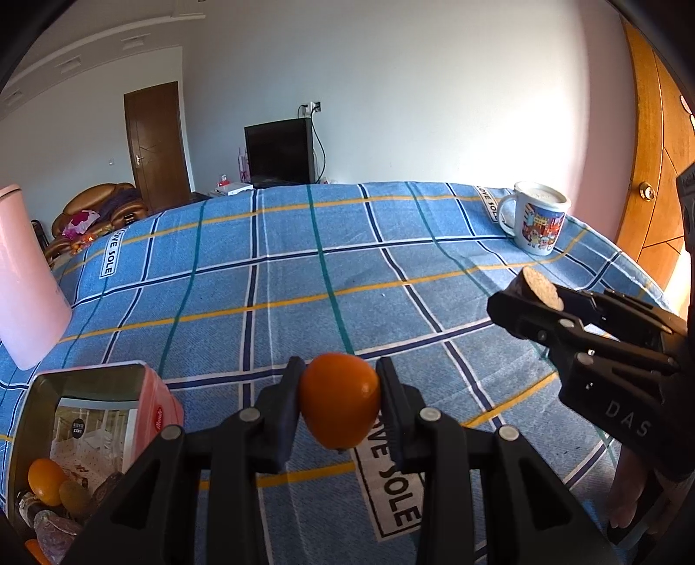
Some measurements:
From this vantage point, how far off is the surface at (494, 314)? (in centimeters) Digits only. 12.2
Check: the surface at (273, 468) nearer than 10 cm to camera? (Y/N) Y
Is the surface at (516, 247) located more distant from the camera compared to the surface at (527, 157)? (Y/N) N
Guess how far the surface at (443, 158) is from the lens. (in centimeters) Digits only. 103.2
